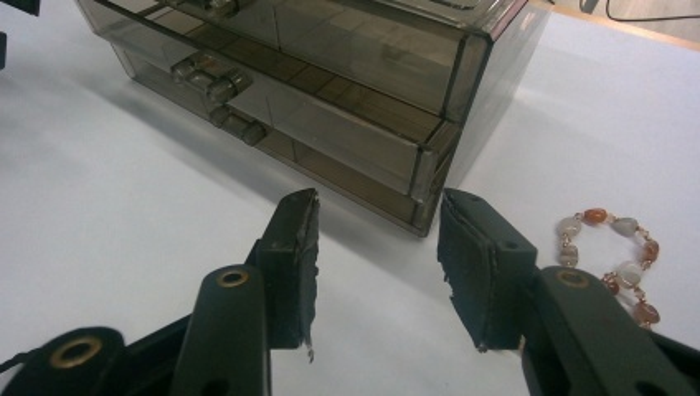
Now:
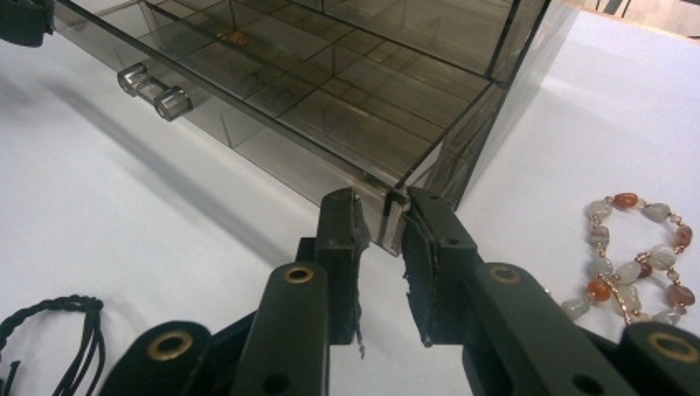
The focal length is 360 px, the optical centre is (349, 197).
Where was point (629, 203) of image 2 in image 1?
[599, 218]
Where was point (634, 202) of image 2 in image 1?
[604, 217]
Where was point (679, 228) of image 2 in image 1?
[646, 243]
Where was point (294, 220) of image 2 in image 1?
hidden
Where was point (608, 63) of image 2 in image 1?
[581, 68]
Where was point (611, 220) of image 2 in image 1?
[581, 236]
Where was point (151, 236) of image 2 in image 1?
[124, 278]
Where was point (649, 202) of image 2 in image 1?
[618, 216]
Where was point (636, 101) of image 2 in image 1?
[608, 108]
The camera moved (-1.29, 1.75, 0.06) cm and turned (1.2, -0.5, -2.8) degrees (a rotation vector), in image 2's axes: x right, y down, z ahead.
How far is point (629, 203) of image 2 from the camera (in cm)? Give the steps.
In image 1: (599, 218)
Lens distortion: small
Without the rotation = (599, 218) rotated by (-1.2, 0.5, 2.8) degrees = (603, 238)
Disparity in y = 238 - 203 = 35 px
Pixels from centre = 238 - 197 = 41 px
Depth = (focal length * move down - pixels from centre * move ahead) / disparity = (360 * 1.75 - 41 * 0.06) / 35 = (630 - 2.46) / 35 = 627.54 / 35 = 17.9 cm
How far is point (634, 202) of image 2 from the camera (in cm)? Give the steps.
In image 1: (604, 217)
Lens distortion: small
Without the rotation = (604, 217) rotated by (-1.2, 0.5, 2.8) degrees = (608, 237)
Disparity in y = 237 - 202 = 35 px
Pixels from centre = 237 - 197 = 40 px
Depth = (focal length * move down - pixels from centre * move ahead) / disparity = (360 * 1.75 - 40 * 0.06) / 35 = (630 - 2.4) / 35 = 627.6 / 35 = 17.9 cm
